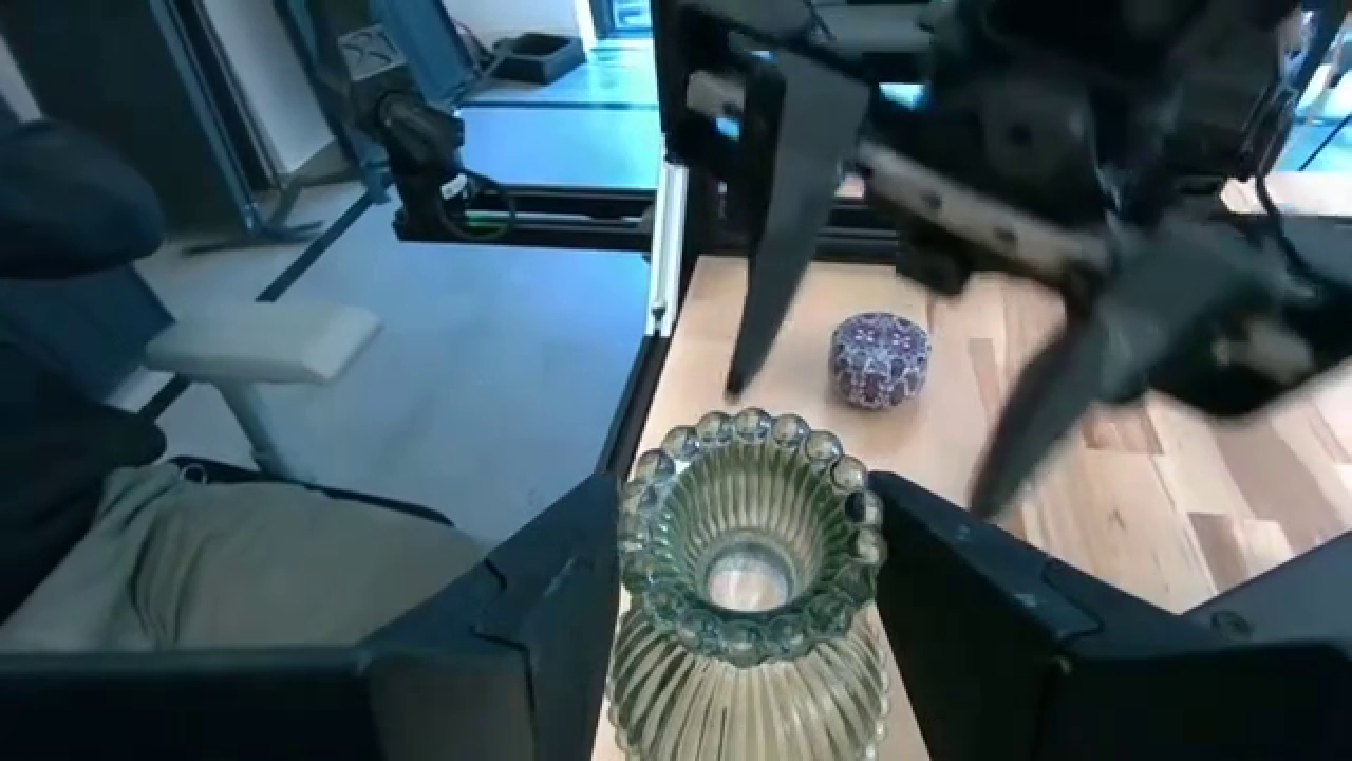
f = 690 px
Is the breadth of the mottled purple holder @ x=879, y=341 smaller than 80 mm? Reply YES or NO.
YES

